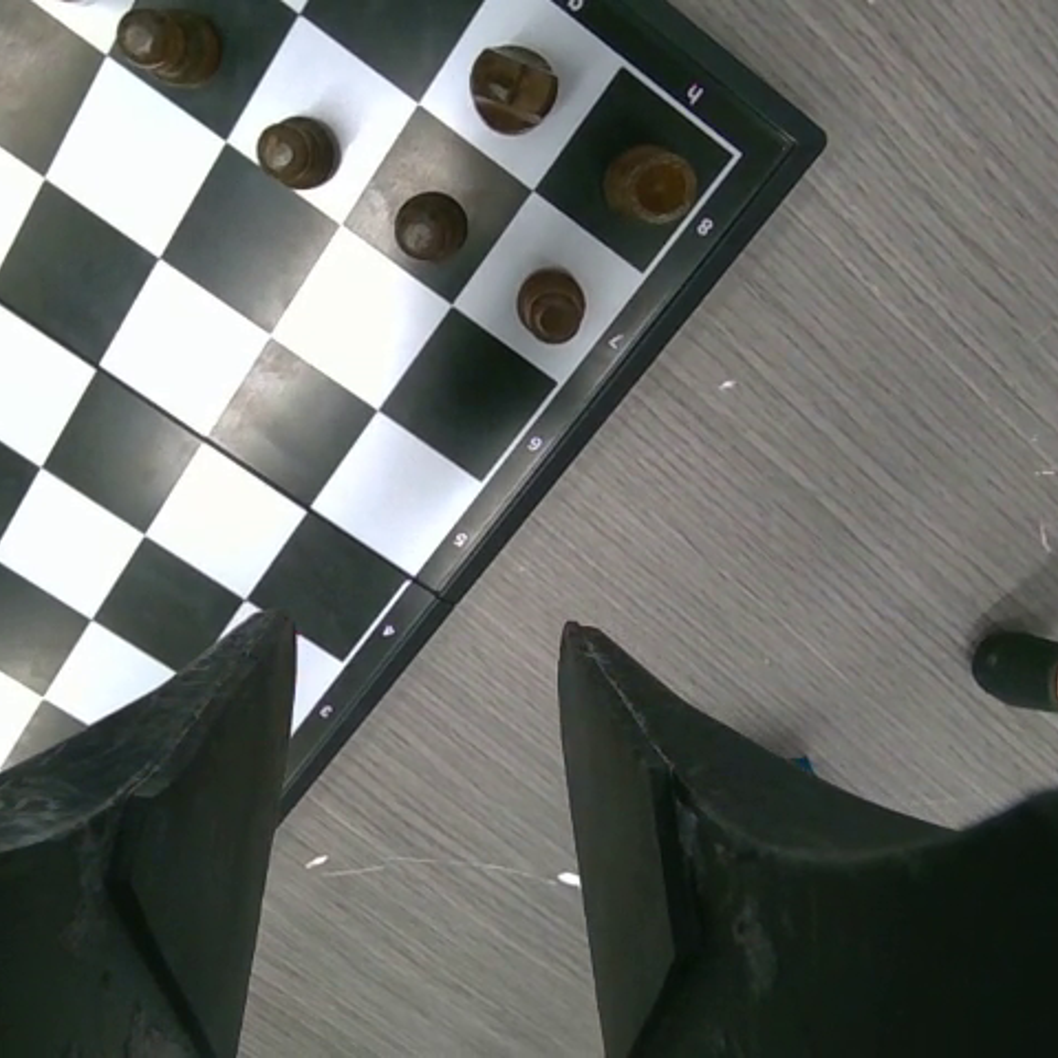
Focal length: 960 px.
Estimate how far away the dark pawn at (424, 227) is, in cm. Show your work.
True span ≈ 1.6 cm
Edges: (395, 227), (466, 227)
Apparent span = 466 − 395 = 71 px
Distance from the camera = focal length × true span ÷ apparent span = 960 × 1.6 ÷ 71 = 21.6 cm
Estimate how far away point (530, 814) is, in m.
0.297
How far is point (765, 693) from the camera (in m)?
0.275
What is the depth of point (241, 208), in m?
0.222
